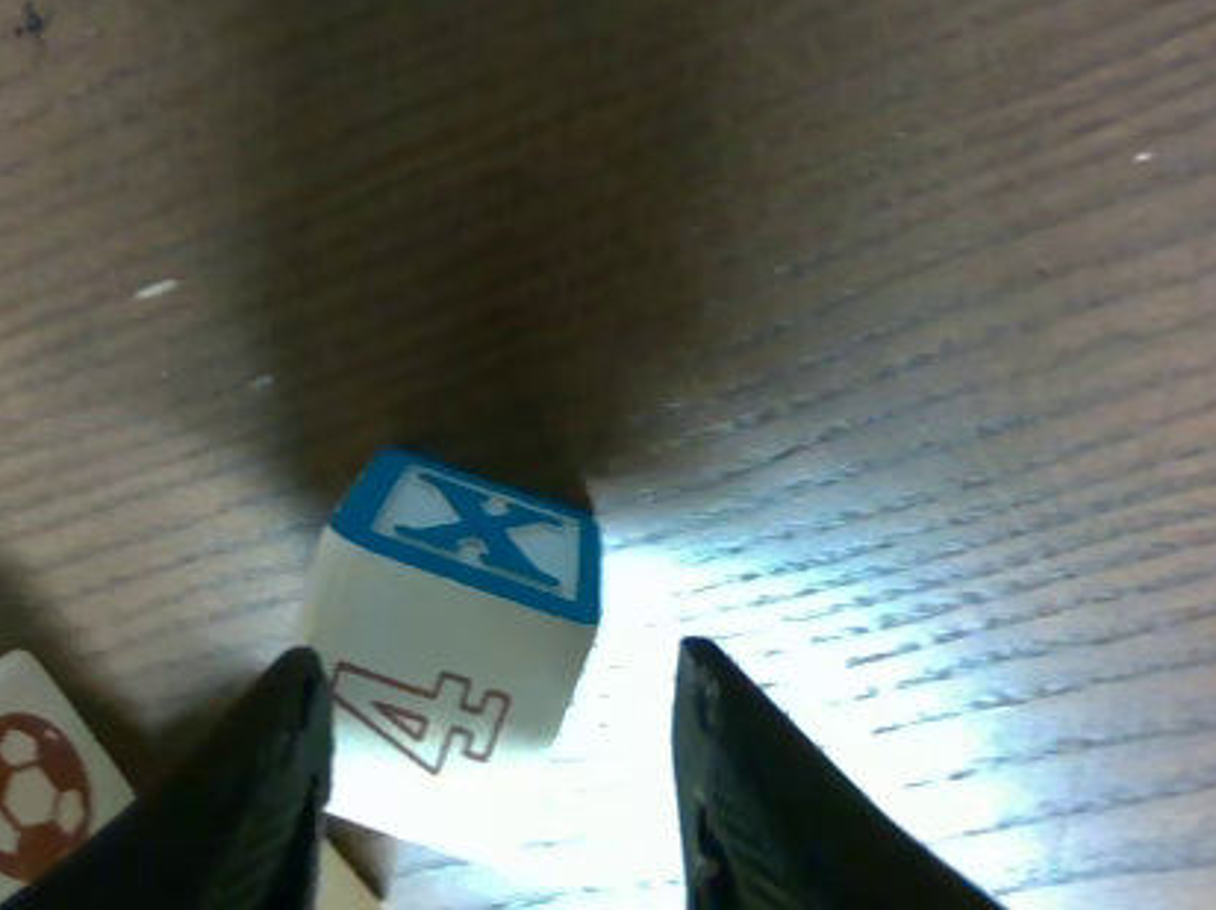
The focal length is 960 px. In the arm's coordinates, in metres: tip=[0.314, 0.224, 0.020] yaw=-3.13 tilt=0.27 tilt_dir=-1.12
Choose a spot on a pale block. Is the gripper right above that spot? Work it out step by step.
Pale block: at (449, 614)
Going straight down, the gripper lands at: (480, 726)
Gap right in the picture ≈ -0.004 m
Gap up in the picture ≈ 0.011 m
Picture right, in the arm's axes = (cos(yaw), sin(yaw)) = (cos(-3.13), sin(-3.13)) = (-1.000, -0.012)
Picture up, in the arm's axes = (-sin(yaw), cos(yaw)) = (0.012, -1.000)
Move = gap right × picture right + gap up × picture up = -0.004 × (-1.000, -0.012) + 0.011 × (0.012, -1.000) = (0.004, -0.011) m
New position = tip + move = (0.314, 0.224) + (0.004, -0.011) = (0.318, 0.213) m
Length of the move = √(0.004² + (-0.011)²) = 0.012 m
Lined up (within 0.02 m)? 0.012 < 0.02, so yes
